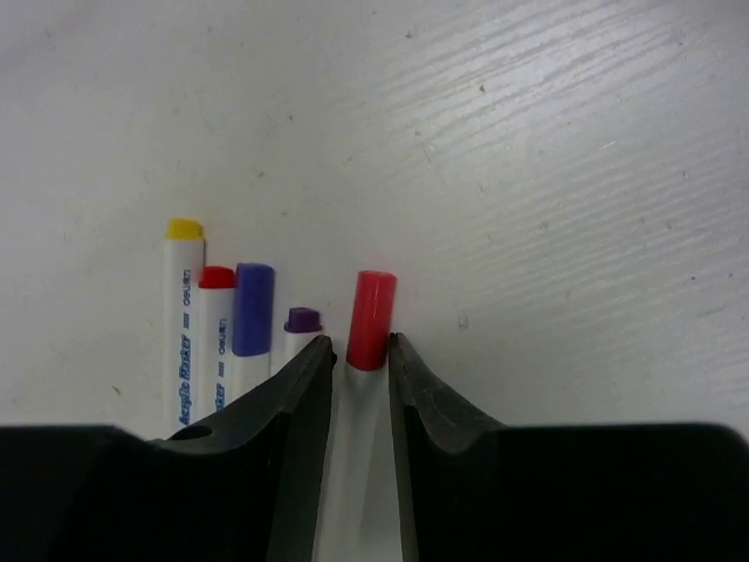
Prompt: How wide must the gripper open to fit around the red cap near [376, 286]? Reply in plain English.
Response: About 1.2 cm.

Prompt: The marker near [183, 242] — depth? Reply in plain English.
Response: Roughly 15.6 cm.

Prompt: What's the camera depth reading for the red cap near [376, 286]? Reply in plain English.
Response: 14.4 cm, roughly.

